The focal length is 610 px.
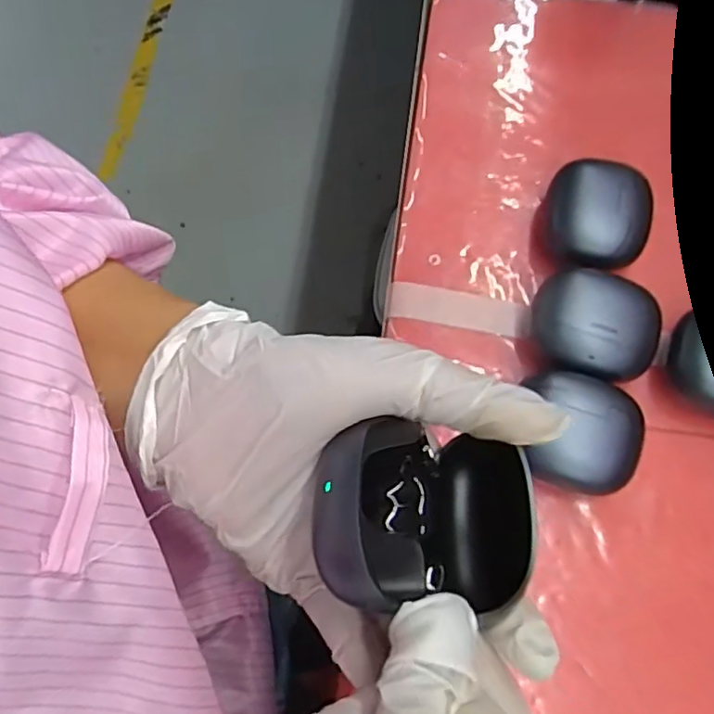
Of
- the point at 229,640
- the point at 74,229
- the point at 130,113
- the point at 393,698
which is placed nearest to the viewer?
the point at 393,698

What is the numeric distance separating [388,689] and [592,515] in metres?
0.159

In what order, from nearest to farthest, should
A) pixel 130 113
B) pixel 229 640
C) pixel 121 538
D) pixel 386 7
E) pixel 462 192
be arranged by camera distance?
pixel 121 538 < pixel 229 640 < pixel 462 192 < pixel 130 113 < pixel 386 7

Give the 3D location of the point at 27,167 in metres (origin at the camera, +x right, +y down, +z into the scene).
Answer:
(-0.130, -0.075, 0.240)

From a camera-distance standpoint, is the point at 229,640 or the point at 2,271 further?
the point at 229,640

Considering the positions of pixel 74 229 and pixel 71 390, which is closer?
pixel 71 390

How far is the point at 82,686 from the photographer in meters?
0.163

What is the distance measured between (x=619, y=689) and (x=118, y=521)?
0.213 m

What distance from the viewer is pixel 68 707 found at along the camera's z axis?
0.535 ft

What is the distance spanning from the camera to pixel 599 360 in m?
0.270

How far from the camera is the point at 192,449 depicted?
0.186m

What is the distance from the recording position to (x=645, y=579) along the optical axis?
0.263 meters

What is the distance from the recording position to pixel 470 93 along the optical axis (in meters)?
0.354

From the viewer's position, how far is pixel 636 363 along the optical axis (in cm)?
27.4

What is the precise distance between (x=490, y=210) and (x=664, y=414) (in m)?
0.134

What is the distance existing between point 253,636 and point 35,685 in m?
0.140

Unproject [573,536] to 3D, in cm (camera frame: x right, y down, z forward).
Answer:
(9.6, 7.9, 26.9)

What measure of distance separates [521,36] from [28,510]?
13.94 inches

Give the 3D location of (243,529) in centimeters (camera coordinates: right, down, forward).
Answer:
(-3.7, 5.6, 19.6)

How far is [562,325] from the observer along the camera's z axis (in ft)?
0.900

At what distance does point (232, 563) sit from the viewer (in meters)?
0.294

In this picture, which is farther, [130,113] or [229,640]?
[130,113]

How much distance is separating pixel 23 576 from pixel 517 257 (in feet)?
0.834
